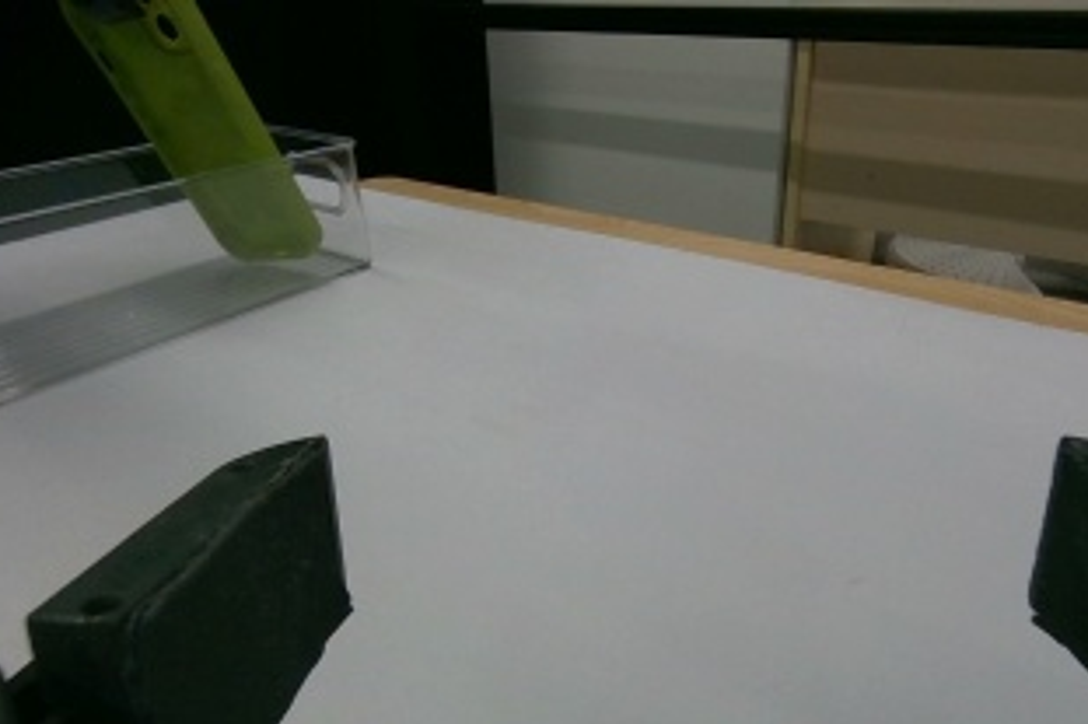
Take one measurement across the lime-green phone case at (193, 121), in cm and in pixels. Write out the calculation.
True size ≈ 5.5 cm
Edges: (157, 146), (241, 89)
Size in the image = √((241 − 157)² + (146 − 89)²) = 102 px
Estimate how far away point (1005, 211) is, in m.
1.299
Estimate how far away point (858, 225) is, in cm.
146.0
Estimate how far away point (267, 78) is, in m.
1.246
